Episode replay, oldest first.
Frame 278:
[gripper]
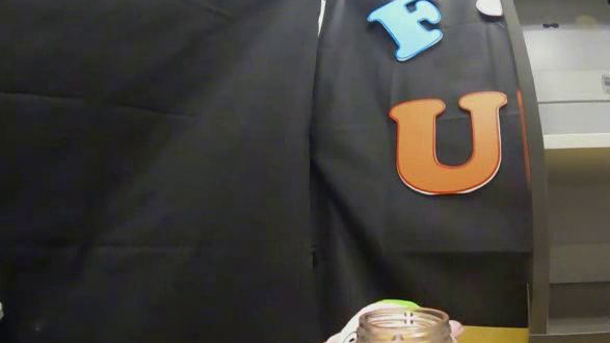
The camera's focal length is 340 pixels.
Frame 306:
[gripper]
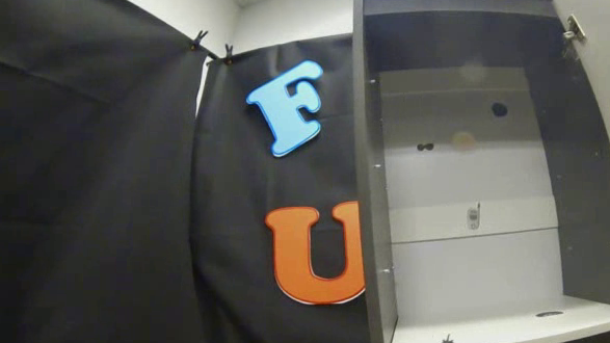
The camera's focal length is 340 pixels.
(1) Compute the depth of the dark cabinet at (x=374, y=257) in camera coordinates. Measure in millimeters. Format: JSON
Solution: {"answer_mm": 345}
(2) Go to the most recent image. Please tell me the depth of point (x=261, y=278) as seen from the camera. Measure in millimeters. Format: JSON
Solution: {"answer_mm": 843}
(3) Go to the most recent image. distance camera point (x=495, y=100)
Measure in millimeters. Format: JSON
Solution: {"answer_mm": 602}
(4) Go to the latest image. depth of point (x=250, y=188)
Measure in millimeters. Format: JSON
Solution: {"answer_mm": 944}
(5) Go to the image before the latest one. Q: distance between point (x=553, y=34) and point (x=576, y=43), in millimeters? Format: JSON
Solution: {"answer_mm": 49}
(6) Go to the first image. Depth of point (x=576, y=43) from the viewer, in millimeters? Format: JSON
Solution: {"answer_mm": 432}
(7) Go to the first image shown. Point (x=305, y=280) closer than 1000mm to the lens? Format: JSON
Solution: {"answer": true}
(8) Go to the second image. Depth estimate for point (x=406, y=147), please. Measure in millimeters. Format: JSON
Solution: {"answer_mm": 632}
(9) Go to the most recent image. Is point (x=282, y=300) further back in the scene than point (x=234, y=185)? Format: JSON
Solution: {"answer": false}
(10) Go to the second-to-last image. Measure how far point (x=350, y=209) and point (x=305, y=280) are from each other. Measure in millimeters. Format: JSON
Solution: {"answer_mm": 249}
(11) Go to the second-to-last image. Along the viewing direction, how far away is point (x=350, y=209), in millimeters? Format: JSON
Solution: {"answer_mm": 848}
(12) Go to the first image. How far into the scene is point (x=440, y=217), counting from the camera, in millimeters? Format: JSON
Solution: {"answer_mm": 703}
